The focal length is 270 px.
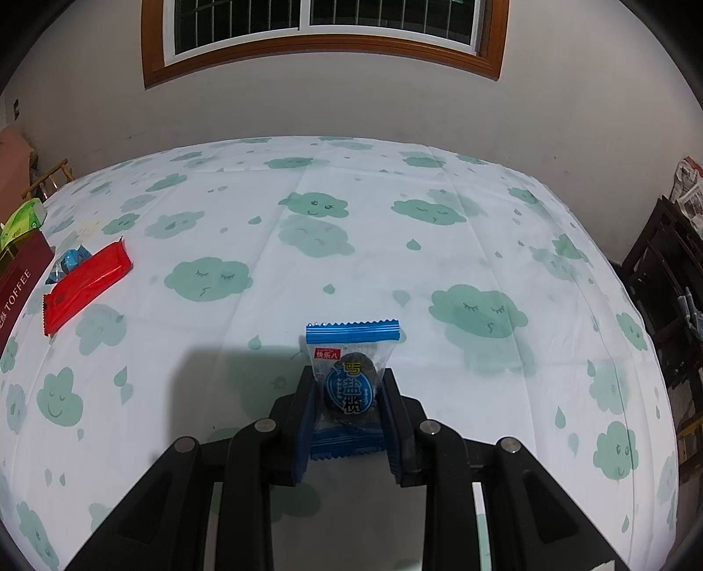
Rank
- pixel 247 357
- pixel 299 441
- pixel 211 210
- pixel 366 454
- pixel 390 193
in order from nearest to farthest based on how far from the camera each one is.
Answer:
pixel 299 441
pixel 366 454
pixel 247 357
pixel 211 210
pixel 390 193

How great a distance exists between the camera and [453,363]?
0.14 m

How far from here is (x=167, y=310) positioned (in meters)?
0.15

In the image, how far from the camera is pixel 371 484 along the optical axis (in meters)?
0.10

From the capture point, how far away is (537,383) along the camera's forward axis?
12.7cm

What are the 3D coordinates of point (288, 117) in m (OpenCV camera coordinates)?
(-0.231, -0.747, 0.877)

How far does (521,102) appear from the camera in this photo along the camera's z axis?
685 millimetres

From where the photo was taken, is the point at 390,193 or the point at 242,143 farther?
the point at 242,143

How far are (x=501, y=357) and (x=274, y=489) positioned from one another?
14.0 centimetres

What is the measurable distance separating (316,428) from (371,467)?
0.100ft

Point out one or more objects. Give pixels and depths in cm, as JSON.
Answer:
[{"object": "blue packet", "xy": [349, 387], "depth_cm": 10.4}, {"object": "worktop", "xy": [440, 264], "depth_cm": 18.9}]

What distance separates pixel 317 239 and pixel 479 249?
0.14 metres

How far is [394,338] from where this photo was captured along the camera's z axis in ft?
0.39

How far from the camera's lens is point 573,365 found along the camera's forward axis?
0.13 meters

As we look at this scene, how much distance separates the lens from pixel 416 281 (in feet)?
0.58

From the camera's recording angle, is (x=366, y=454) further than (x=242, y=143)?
No

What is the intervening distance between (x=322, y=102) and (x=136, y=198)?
870 mm

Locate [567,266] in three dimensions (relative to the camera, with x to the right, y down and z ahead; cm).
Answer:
(22.5, -3.8, 20.5)
